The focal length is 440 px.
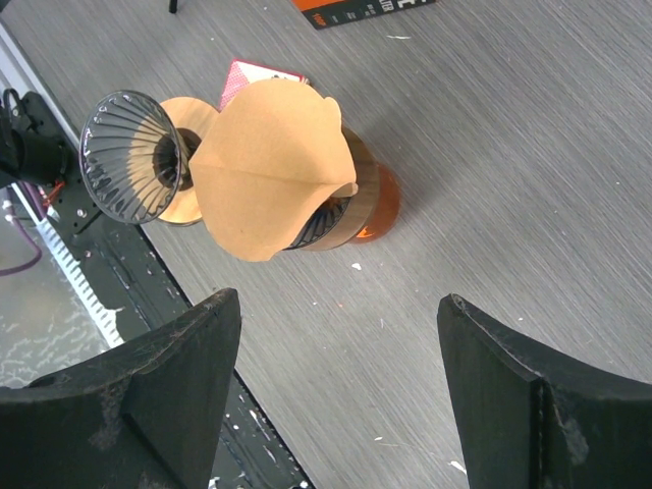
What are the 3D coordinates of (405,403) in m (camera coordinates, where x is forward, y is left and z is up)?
(0.454, -0.084, -0.167)

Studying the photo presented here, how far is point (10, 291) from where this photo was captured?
2.061 feet

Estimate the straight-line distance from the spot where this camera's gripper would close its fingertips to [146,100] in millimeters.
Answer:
293

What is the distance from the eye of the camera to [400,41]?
1.484 feet

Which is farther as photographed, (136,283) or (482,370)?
(136,283)

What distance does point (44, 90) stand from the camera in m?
0.607

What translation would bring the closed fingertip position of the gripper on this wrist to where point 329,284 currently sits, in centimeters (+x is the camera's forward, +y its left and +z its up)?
(33.1, 0.0, -2.4)

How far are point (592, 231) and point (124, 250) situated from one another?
0.530 m

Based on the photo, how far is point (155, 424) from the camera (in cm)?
8.6

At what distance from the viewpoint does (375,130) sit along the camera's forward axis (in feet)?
1.518

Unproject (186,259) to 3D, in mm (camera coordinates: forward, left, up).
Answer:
(539, 166, -18)

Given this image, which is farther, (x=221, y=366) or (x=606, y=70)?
(x=606, y=70)

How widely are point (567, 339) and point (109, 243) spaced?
21.26 inches

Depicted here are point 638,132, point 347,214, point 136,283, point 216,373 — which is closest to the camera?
point 216,373

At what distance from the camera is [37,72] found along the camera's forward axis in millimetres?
614

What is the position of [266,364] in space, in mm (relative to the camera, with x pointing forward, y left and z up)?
(506, 67, -137)

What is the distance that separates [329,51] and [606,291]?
36.9cm

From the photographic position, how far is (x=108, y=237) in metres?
0.574

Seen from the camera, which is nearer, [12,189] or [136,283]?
[136,283]

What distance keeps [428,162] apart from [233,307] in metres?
0.343

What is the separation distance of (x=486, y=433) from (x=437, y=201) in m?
0.362

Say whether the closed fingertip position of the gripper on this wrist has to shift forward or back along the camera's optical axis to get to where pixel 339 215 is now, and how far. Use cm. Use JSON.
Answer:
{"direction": "forward", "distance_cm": 12.7}

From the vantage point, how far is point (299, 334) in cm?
49.2

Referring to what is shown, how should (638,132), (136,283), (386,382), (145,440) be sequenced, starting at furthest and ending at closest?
(136,283)
(386,382)
(638,132)
(145,440)

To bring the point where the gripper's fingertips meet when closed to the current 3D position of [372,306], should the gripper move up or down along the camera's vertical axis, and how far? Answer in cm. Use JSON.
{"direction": "down", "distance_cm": 4.5}

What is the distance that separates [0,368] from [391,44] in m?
0.676

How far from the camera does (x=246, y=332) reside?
51.4 cm
